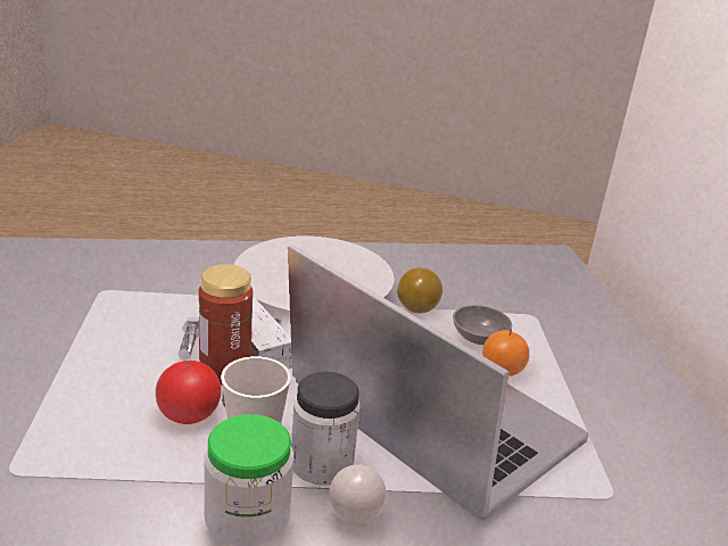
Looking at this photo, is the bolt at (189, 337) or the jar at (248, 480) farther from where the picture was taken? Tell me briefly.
The bolt sits farther back.

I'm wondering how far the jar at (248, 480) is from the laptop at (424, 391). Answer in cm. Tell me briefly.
It's about 19.6cm.

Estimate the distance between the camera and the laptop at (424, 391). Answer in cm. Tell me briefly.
I'd estimate 78.7cm.

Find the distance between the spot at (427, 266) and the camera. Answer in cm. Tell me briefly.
129.0cm, roughly.

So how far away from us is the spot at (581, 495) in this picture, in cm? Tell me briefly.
I'd say 84.7cm.

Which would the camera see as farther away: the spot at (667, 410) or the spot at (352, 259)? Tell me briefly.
The spot at (352, 259) is farther.

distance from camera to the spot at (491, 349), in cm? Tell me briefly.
Estimated at 100.8cm.

